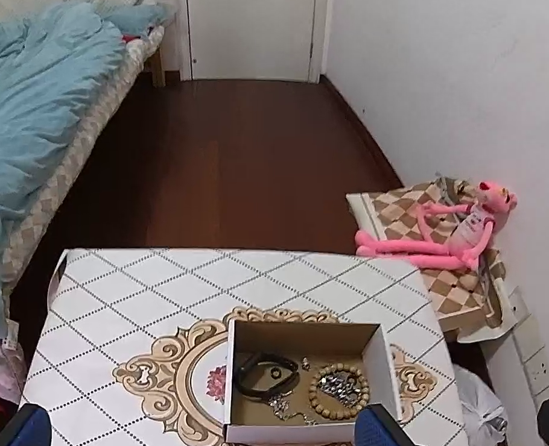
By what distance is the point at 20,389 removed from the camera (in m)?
0.48

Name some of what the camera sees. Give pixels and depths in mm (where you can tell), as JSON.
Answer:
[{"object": "wooden bead bracelet", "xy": [340, 393]}, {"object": "open cardboard box", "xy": [383, 366], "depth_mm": 379}, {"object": "thin silver chain", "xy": [286, 411]}, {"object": "black band", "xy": [262, 375]}]

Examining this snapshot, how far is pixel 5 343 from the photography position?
0.44 meters

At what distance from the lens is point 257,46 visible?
7.456ft

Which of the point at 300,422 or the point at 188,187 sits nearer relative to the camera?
the point at 300,422

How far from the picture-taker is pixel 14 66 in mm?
1090

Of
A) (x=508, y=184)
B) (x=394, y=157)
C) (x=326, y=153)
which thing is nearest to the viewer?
(x=508, y=184)

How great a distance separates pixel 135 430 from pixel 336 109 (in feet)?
7.01

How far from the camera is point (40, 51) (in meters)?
1.08

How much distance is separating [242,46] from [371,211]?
1722 mm

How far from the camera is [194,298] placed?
1.605 feet

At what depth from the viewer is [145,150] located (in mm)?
1618

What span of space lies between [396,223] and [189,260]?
2.206 ft

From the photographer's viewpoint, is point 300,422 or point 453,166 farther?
point 453,166

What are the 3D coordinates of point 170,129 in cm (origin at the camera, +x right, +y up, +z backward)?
(-50.1, 48.4, -178.4)

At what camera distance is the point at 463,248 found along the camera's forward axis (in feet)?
2.87

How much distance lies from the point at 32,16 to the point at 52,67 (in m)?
1.01

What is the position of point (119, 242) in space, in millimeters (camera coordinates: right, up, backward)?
(-512, -55, -1160)
